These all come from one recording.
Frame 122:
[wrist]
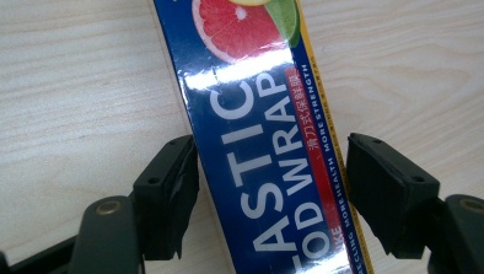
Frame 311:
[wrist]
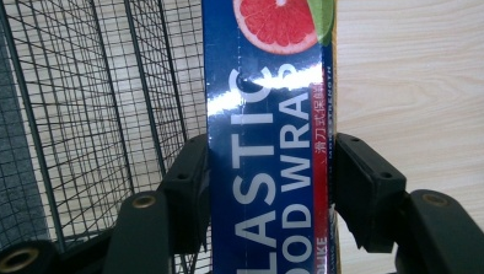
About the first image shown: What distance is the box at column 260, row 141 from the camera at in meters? 0.074 metres.
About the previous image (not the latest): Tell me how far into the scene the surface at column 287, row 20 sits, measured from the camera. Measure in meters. 0.077 metres.
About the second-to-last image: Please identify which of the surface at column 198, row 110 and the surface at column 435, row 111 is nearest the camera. The surface at column 198, row 110.
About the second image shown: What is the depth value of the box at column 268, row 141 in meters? 0.083 metres.
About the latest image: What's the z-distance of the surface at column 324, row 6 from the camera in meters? 0.081 metres.
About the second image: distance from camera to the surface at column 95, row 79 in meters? 0.312 metres.
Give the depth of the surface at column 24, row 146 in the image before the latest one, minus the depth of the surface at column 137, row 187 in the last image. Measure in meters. -0.213 metres.
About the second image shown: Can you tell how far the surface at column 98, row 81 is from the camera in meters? 0.312 metres.
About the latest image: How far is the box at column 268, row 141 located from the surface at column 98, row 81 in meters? 0.296 metres.
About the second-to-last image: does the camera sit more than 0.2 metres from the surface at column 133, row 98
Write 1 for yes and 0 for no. 0
